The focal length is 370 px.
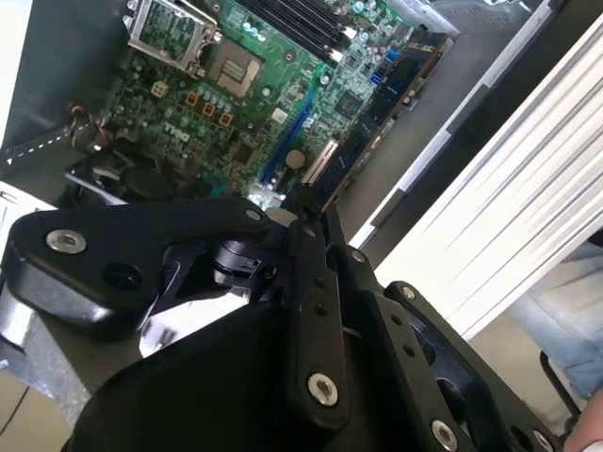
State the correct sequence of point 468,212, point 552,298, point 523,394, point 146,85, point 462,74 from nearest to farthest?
1. point 462,74
2. point 146,85
3. point 468,212
4. point 552,298
5. point 523,394

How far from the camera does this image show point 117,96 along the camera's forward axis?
36.3cm

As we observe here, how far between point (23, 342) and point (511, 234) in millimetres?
496

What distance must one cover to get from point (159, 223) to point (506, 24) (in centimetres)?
24.5

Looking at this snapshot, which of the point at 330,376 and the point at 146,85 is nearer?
the point at 330,376

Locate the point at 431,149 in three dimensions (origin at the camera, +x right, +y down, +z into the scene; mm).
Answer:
(82, -47, 232)

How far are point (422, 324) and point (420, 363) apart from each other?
26mm

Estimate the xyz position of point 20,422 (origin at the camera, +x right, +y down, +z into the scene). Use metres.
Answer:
(-1.454, 1.023, 1.917)

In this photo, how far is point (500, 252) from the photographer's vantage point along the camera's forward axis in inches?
18.46

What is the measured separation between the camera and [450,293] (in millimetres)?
493

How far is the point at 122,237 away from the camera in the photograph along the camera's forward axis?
78 mm

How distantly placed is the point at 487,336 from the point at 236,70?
64.42 inches

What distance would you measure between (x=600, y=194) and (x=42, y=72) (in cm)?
55.6

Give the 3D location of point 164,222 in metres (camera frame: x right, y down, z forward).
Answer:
(-0.033, -0.001, 0.089)

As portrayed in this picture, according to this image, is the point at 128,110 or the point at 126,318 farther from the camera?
the point at 128,110

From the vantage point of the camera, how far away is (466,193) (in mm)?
424

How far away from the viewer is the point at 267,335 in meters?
0.08

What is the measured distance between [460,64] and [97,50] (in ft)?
0.96

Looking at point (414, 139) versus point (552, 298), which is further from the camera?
point (552, 298)

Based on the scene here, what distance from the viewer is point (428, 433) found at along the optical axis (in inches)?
2.43

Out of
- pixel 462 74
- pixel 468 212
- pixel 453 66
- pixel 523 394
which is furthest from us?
pixel 523 394

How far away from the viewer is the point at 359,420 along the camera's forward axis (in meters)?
0.07

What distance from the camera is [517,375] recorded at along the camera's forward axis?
5.585 ft
